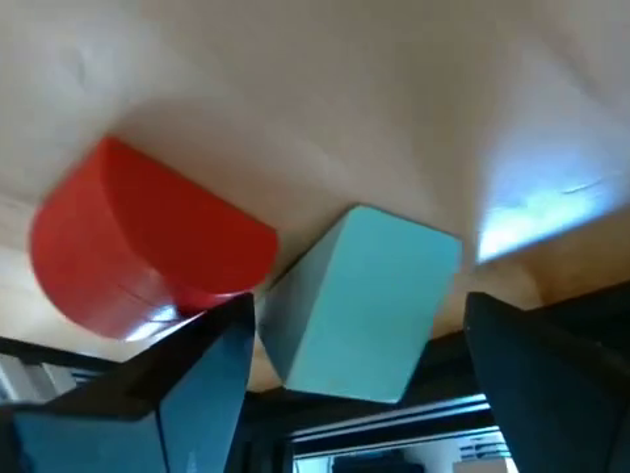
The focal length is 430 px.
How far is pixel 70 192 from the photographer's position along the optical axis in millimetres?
80

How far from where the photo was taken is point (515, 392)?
0.272 feet

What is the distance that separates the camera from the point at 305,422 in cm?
17.9

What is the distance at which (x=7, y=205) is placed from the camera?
94 millimetres

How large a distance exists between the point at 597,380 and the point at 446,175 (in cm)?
4.0

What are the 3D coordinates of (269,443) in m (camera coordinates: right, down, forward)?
(-0.021, 0.096, 0.197)

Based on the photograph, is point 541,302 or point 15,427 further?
point 541,302

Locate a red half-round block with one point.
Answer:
[138,256]

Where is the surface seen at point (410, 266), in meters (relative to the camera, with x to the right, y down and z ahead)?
(0.020, 0.006, 0.090)

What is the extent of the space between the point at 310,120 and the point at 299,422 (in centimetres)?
14.9

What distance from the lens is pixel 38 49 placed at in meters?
0.06

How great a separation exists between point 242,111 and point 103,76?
2.2 cm

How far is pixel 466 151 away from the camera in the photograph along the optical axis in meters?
0.07

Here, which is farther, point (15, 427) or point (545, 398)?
point (545, 398)

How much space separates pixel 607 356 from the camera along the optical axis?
6.8 centimetres

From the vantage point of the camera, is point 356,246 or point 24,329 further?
point 24,329

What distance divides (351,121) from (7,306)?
132 mm

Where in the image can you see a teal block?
(370, 281)

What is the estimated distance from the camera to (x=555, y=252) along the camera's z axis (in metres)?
0.10
